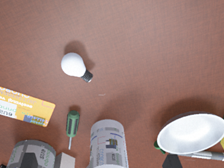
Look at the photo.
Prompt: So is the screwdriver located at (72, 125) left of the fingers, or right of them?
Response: left

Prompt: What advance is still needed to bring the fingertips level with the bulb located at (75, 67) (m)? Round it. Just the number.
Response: 0.10

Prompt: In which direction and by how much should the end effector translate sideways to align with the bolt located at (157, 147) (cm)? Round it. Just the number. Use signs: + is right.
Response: 10

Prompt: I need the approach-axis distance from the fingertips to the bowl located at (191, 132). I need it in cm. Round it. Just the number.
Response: 12

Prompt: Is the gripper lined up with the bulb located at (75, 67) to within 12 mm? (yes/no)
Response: No

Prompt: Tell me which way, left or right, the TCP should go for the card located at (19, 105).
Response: left

